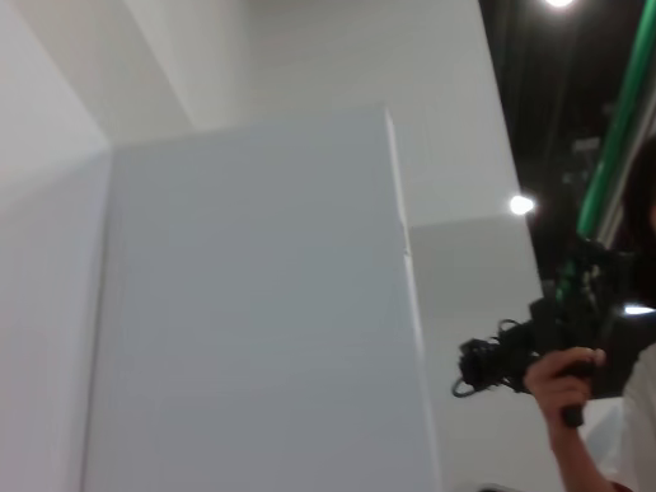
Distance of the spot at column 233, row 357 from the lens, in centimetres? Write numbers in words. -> Eighty-nine centimetres
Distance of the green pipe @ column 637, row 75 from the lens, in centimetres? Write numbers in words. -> Three hundred fifty-one centimetres
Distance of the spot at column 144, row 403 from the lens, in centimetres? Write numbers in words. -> Eighty-nine centimetres
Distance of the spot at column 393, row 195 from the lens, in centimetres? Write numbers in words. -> Ninety-six centimetres
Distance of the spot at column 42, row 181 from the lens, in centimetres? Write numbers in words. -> Eighty-six centimetres
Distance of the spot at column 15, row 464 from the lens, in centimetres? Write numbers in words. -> Seventy-three centimetres
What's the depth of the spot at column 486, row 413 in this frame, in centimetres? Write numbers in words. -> One hundred ninety-seven centimetres
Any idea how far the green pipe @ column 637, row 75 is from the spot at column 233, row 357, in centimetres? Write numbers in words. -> Three hundred fifteen centimetres
